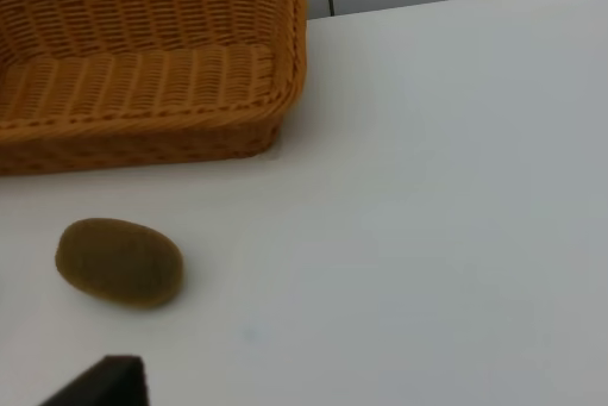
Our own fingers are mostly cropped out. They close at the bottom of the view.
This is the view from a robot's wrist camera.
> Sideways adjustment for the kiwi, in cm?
15.3 cm to the left
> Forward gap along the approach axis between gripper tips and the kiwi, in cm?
28.6 cm
